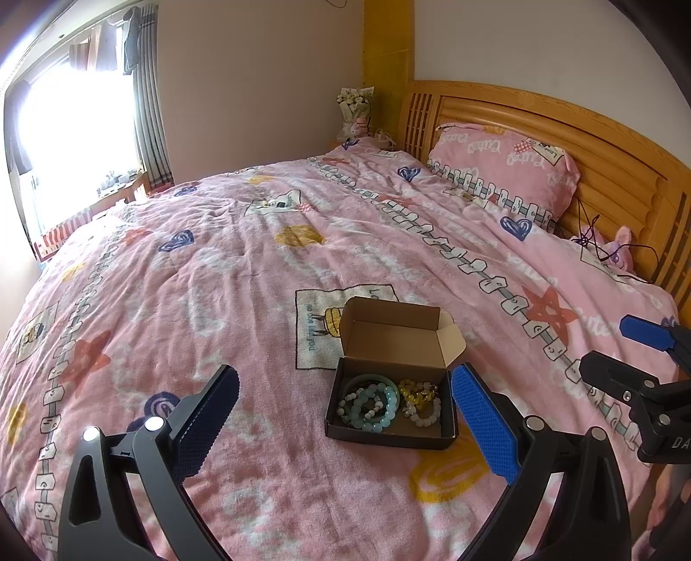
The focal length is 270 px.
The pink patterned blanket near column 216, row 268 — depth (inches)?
It's about 21.2 in away.
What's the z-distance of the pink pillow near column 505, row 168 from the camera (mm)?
It's 750 mm away.
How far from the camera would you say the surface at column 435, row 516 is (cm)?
20.5 cm from the camera.
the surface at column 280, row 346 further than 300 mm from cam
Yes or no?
Yes.
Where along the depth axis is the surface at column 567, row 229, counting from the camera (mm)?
The depth is 655 mm.
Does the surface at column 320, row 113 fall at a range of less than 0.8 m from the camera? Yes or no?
No.
